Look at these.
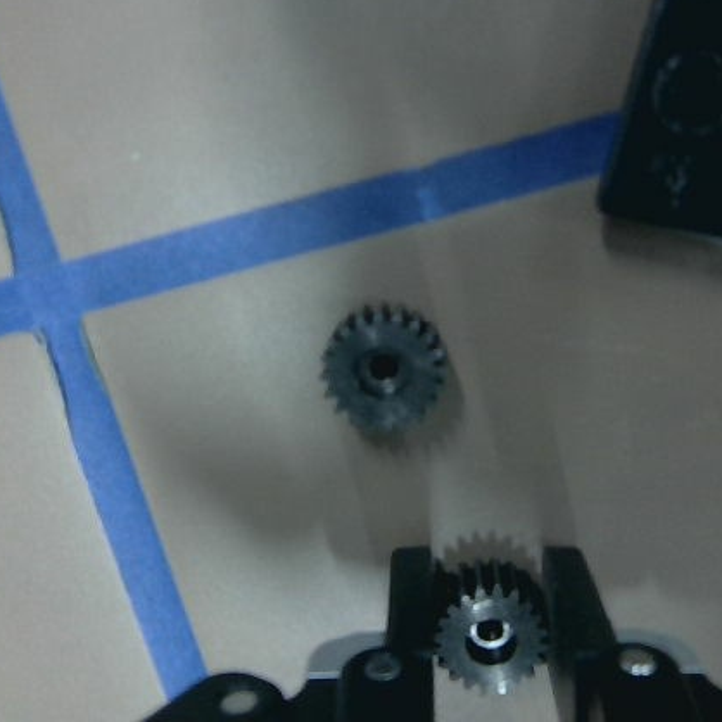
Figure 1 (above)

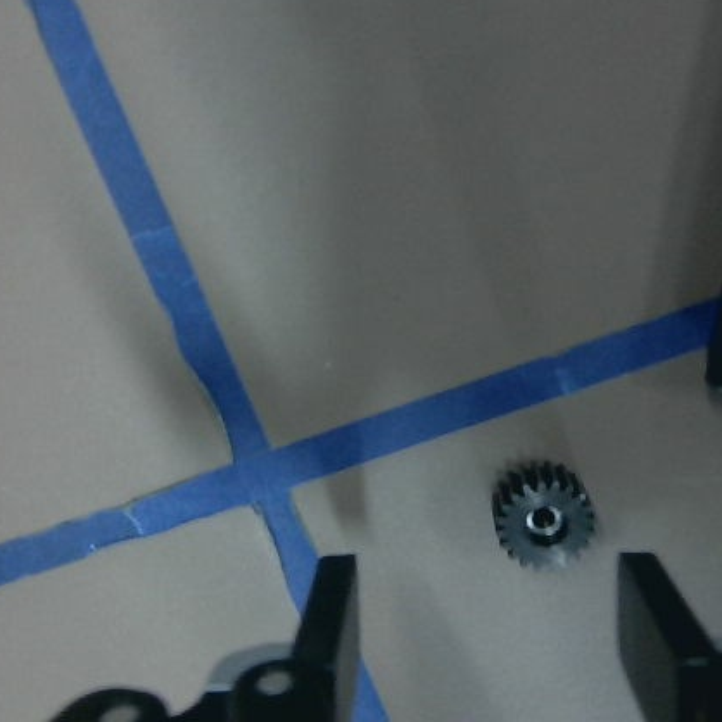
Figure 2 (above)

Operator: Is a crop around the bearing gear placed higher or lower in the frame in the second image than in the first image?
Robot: Lower
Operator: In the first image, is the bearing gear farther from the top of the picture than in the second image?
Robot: No
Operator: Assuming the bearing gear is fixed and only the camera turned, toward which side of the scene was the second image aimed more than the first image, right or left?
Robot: Left
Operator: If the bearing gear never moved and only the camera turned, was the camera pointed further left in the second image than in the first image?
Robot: Yes
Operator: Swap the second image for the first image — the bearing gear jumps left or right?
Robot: Left
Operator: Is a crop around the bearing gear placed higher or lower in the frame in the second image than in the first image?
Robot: Lower
